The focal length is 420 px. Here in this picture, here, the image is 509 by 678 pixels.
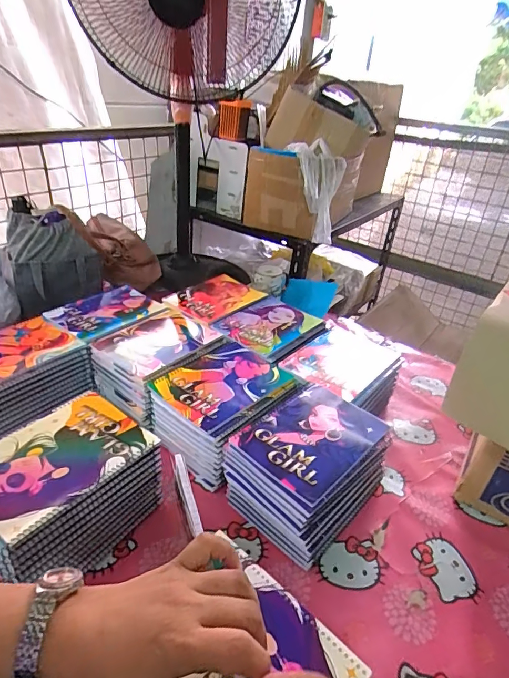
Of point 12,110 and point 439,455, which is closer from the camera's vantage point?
point 439,455

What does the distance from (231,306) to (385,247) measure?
3.911 ft

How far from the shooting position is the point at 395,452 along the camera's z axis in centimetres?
74.1

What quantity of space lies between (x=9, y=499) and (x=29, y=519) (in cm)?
4.4

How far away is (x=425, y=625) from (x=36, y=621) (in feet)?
1.476

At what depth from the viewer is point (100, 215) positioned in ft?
3.919

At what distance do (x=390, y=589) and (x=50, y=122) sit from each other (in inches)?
63.92

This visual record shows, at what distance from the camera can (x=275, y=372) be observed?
73.0cm

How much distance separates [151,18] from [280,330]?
592 mm

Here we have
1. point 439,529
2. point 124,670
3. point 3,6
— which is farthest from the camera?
point 3,6

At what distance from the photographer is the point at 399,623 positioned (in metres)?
0.507

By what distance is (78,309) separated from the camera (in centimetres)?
86.4

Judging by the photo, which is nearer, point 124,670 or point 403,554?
point 124,670

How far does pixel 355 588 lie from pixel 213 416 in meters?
0.294

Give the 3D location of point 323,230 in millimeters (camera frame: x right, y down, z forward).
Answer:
(173, -273, 1064)

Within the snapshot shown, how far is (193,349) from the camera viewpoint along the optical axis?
0.773 metres

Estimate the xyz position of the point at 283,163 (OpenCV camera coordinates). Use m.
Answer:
(0.075, -0.452, 1.086)

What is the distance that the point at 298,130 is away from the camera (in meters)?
1.156

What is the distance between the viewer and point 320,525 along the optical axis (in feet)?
1.779

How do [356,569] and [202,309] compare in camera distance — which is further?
[202,309]

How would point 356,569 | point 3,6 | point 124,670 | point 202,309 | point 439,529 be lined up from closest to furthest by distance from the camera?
point 124,670, point 356,569, point 439,529, point 202,309, point 3,6

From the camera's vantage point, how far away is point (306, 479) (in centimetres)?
53.9

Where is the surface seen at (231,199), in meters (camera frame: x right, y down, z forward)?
(-0.072, -0.429, 1.298)
